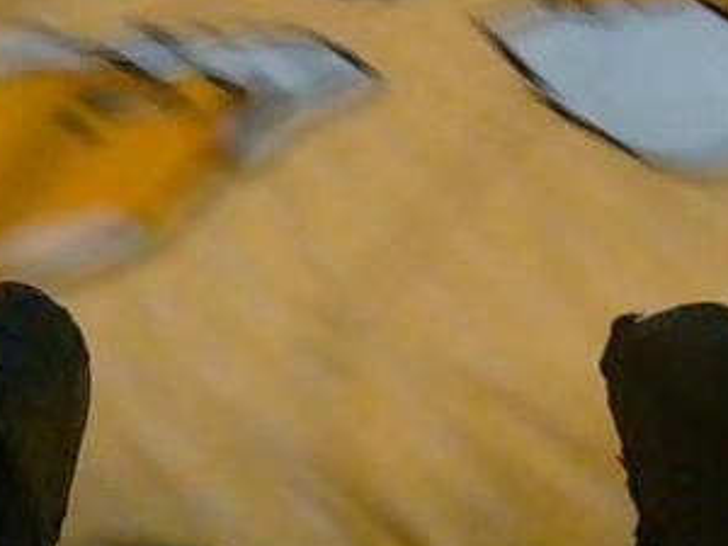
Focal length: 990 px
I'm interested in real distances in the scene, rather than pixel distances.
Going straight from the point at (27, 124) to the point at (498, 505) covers 213 millimetres.
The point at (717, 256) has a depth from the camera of 327 millimetres.
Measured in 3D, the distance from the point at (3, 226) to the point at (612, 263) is 203 millimetres.
